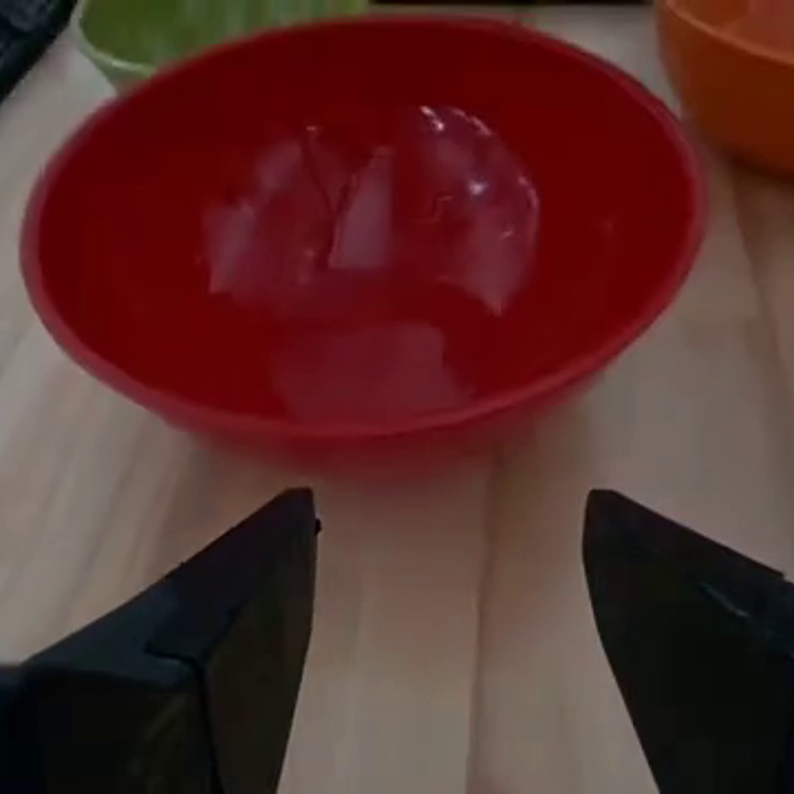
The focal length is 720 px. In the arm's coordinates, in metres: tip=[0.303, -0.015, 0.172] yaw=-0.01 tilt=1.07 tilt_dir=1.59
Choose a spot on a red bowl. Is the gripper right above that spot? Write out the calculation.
Red bowl: at (362, 230)
Where the gripper would land: below the picture
Offset right in the picture ≈ -0.037 m
Offset up in the picture ≈ 0.259 m
Picture right, in the arm's axes = (cos(yaw), sin(yaw)) = (cos(-0.01), sin(-0.01)) = (1.000, -0.010)
Picture up, in the arm's axes = (-sin(yaw), cos(yaw)) = (0.010, 1.000)
Move = offset right · picture right + offset up · picture up = -0.037 · (1.000, -0.010) + 0.259 · (0.010, 1.000) = (-0.034, 0.259) m
New position = tip + move = (0.303, -0.015) + (-0.034, 0.259) = (0.269, 0.244) m
Length of the move = √((-0.034)² + 0.259²) = 0.261 m
Lined up (within 0.02 m)? 0.261 ≥ 0.02, so no
